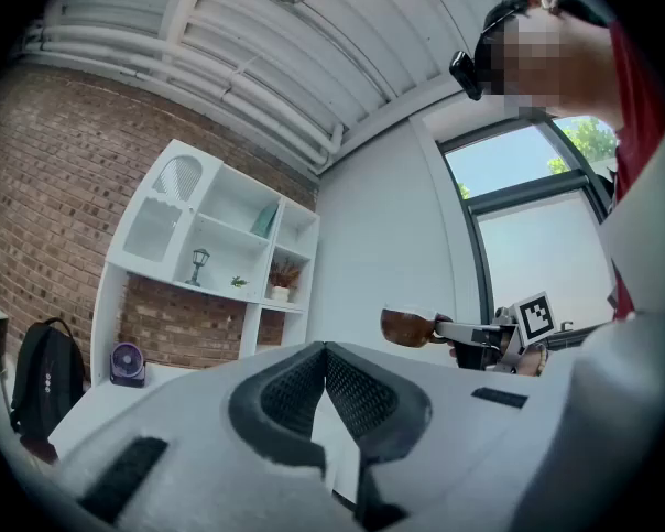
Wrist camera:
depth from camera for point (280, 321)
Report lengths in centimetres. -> About 116.6 centimetres from the camera.
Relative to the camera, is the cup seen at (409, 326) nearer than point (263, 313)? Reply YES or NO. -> YES
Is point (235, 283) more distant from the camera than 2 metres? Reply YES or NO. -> NO
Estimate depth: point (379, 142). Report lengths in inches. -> Point (379, 142) sits about 49.4 inches away.
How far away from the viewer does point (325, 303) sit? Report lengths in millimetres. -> 1153 millimetres, roughly.
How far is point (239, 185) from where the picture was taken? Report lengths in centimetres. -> It's roughly 84.9 centimetres from the lens.
